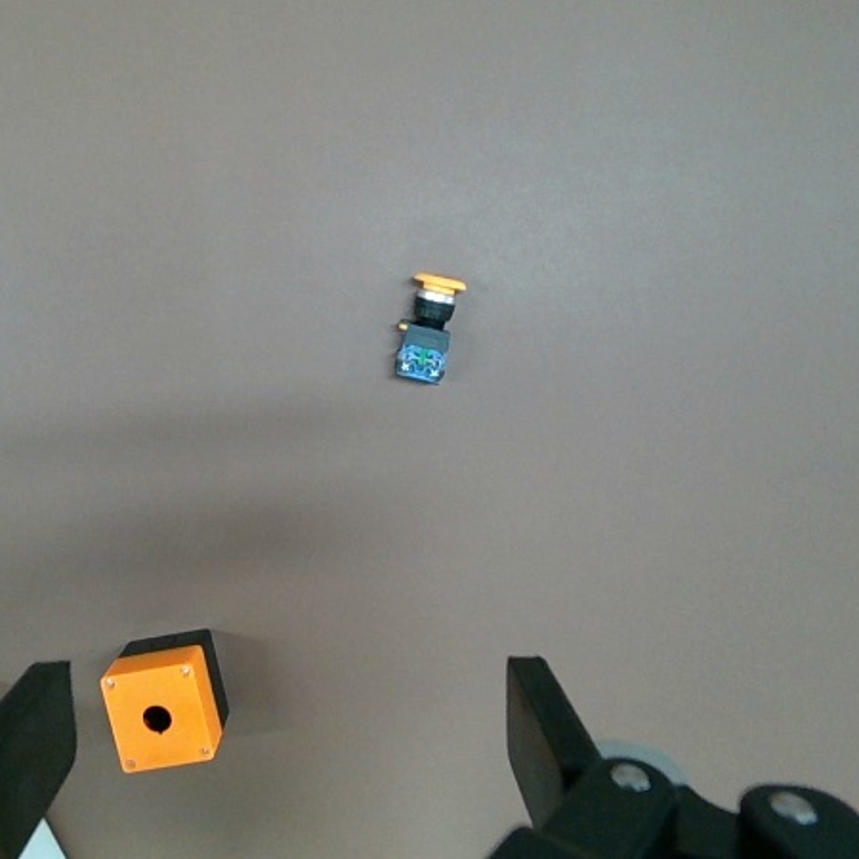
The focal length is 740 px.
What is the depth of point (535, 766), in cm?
12.8
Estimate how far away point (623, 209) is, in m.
0.543
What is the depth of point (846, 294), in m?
0.543
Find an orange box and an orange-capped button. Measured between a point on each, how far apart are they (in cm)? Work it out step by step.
Orange box: at (165, 701), depth ≈ 54.9 cm
Orange-capped button: at (428, 331), depth ≈ 53.4 cm
Offset across the image ≈ 33.6 cm
Depth offset = 54.9 - 53.4 = 1.5 cm
Straight-line distance = √(offset across the image² + depth offset²) = √(33.6² + 1.5²) = 33.6 cm
